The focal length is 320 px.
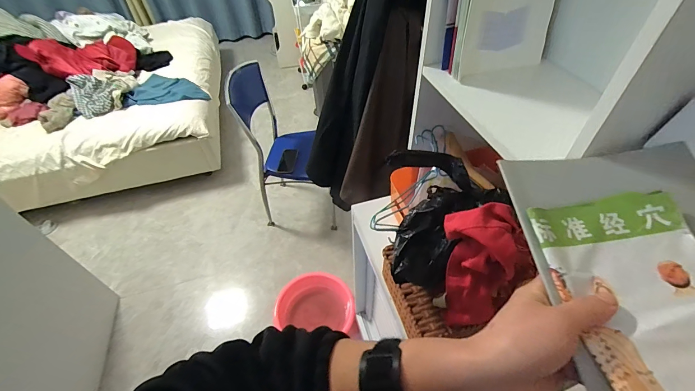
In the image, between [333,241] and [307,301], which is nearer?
[307,301]

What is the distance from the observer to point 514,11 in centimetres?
54.8

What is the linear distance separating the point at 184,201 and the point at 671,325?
2.19 metres

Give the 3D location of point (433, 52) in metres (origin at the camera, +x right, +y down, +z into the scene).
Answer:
(0.160, -0.267, 0.601)

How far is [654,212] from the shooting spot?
11.28 inches

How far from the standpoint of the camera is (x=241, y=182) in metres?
2.12

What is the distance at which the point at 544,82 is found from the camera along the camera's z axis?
614 mm

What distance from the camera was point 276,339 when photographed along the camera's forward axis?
30.2cm

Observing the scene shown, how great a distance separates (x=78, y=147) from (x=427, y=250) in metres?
1.94

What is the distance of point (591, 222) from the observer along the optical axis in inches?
11.38

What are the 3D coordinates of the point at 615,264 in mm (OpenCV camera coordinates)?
(224, 58, 270)

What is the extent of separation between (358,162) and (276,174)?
0.78 metres

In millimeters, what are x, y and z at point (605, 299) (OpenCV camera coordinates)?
(195, 79, 243)

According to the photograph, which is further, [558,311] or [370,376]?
[370,376]

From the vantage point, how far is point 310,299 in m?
1.45

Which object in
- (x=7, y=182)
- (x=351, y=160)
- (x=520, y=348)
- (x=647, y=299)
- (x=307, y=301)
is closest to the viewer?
(x=520, y=348)

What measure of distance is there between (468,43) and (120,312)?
1767mm

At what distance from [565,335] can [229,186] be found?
210.3 centimetres

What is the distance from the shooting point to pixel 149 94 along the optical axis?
1989 millimetres

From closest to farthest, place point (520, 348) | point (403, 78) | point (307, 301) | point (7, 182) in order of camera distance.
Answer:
point (520, 348)
point (403, 78)
point (307, 301)
point (7, 182)

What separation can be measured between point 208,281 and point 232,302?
18.1 cm

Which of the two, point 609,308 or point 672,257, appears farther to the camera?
point 672,257

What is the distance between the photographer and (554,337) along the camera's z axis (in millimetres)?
220
